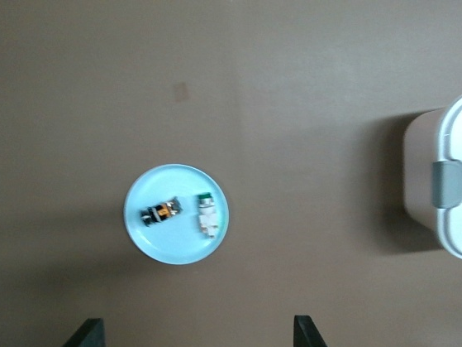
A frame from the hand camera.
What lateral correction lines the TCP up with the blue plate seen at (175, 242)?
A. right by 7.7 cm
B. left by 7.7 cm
B.
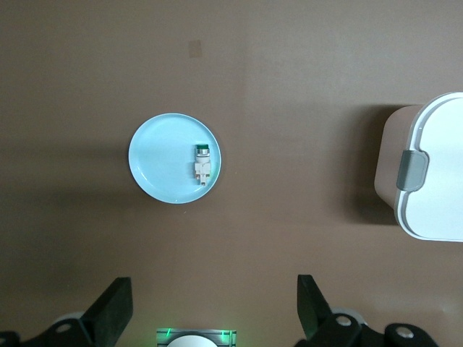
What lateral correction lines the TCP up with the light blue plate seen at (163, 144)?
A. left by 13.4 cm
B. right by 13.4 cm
A.
